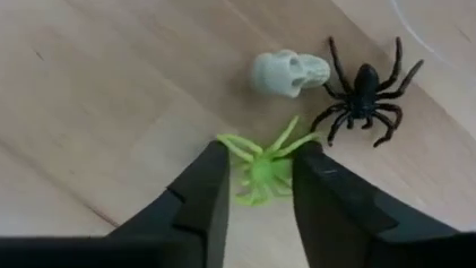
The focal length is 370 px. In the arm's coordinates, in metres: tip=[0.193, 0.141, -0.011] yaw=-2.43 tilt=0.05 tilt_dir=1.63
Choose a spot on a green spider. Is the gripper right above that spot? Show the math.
Green spider: pixel (266, 169)
Spot straight below the gripper: (267, 162)
Offset right in the image ≈ -0.001 m
Offset up in the image ≈ 0.001 m
Image right, in the arm's axes = (cos(yaw), sin(yaw)) = (cos(-2.43), sin(-2.43)) = (-0.757, -0.653)
Image up, in the arm's axes = (-sin(yaw), cos(yaw)) = (0.653, -0.757)
Move = offset right · image right + offset up · image up = -0.001 · (-0.757, -0.653) + 0.001 · (0.653, -0.757) = (0.001, 0.000) m
Goal = tip + move = (0.193, 0.141) + (0.001, 0.000) = (0.194, 0.141) m
Length of the move = √(0.001² + 0.000²) = 0.001 m
Lined up (within 0.02 m)? 0.001 < 0.02, so yes
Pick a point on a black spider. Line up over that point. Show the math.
Black spider: pixel (360, 106)
Spot straight below the gripper: (267, 162)
Offset right in the image ≈ 0.023 m
Offset up in the image ≈ 0.019 m
Image right, in the arm's axes = (cos(yaw), sin(yaw)) = (cos(-2.43), sin(-2.43)) = (-0.757, -0.653)
Image up, in the arm's axes = (-sin(yaw), cos(yaw)) = (0.653, -0.757)
Move = offset right · image right + offset up · image up = 0.023 · (-0.757, -0.653) + 0.019 · (0.653, -0.757) = (-0.005, -0.029) m
Goal = tip + move = (0.193, 0.141) + (-0.005, -0.029) = (0.188, 0.112) m
Length of the move = √((-0.005)² + (-0.029)²) = 0.029 m
Already lined up (within 0.02 m)? 0.029 ≥ 0.02, so no
